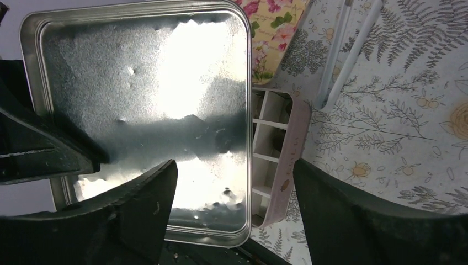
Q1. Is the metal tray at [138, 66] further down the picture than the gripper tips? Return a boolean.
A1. false

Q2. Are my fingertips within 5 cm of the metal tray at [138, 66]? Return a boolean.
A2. false

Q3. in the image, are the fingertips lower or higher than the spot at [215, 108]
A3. lower

